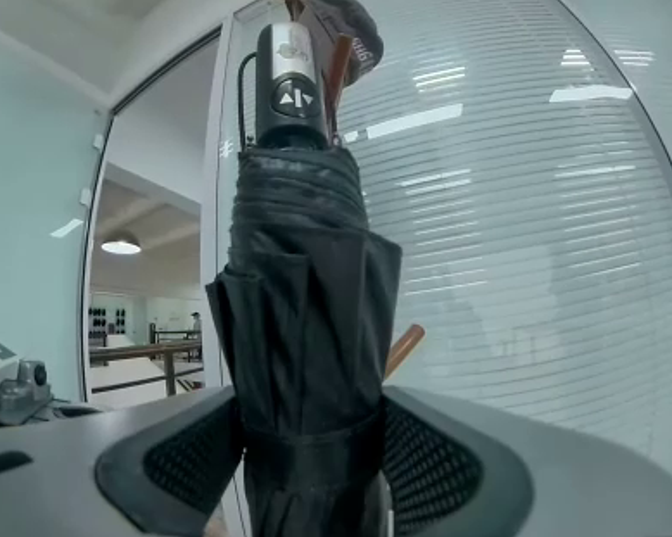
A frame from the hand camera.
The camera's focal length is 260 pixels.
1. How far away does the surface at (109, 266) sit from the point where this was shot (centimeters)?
357.6 cm
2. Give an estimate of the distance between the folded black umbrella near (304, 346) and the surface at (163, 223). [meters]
4.177 m
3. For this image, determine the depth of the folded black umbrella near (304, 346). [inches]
3.3 in
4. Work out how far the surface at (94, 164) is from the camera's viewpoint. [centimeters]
98.0 cm
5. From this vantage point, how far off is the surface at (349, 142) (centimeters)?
53.9 cm
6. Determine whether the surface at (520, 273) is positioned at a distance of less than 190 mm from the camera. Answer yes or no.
No
